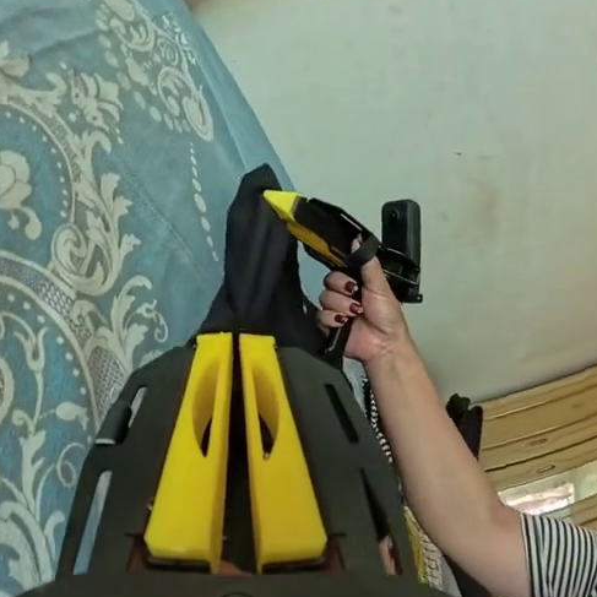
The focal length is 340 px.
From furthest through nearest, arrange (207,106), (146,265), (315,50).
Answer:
(315,50) > (207,106) > (146,265)

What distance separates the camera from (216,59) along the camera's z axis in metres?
0.560

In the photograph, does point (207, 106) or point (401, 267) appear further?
point (207, 106)

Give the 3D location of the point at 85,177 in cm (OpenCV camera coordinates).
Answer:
(-12.5, -7.9, 17.8)

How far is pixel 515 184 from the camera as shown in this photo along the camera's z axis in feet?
2.817

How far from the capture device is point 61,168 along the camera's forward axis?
0.161 metres

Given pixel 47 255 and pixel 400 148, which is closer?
pixel 47 255

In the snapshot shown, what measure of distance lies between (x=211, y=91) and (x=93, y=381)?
484 millimetres

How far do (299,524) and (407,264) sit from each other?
1.118 feet

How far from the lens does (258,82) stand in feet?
2.188

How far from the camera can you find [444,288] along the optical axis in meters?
1.145

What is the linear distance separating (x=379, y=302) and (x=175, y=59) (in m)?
0.397

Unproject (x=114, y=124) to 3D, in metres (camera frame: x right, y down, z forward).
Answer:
(-0.132, -0.138, 0.222)

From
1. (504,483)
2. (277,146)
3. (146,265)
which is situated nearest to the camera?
(146,265)

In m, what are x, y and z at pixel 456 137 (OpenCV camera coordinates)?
(0.396, -0.398, 0.774)

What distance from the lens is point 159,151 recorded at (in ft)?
0.909

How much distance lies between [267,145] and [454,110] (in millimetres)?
449

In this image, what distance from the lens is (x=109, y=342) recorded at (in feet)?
0.533

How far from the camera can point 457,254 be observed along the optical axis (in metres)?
1.038

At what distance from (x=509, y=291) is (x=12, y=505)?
4.568 ft

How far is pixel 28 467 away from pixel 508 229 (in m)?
1.186

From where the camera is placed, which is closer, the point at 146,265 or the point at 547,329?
the point at 146,265

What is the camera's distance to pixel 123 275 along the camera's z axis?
0.190 metres
